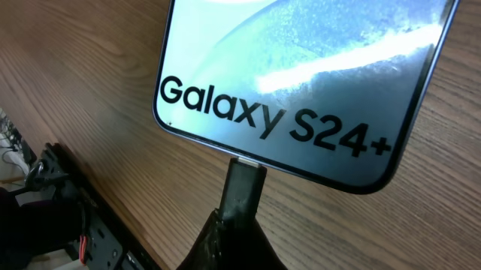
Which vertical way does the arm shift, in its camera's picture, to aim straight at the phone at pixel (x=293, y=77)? up
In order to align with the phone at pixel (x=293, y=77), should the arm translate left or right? right
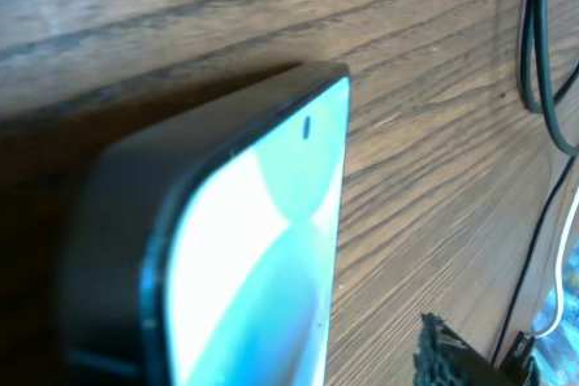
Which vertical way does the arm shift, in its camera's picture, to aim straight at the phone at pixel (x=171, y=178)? up
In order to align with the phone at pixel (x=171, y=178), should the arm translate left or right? left
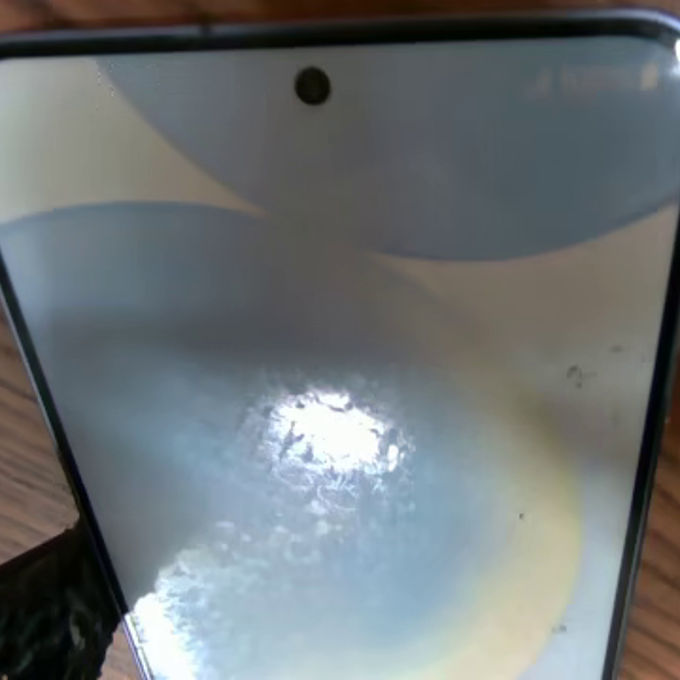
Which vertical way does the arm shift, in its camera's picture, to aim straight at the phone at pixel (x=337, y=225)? up
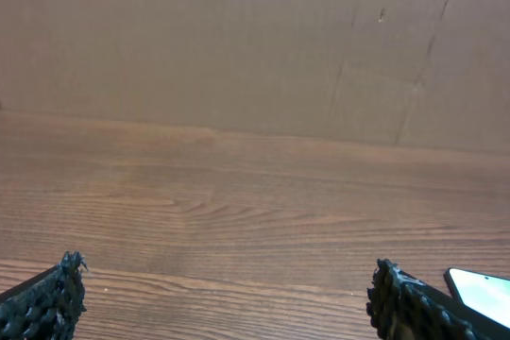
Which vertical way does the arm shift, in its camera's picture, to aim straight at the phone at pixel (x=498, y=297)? down
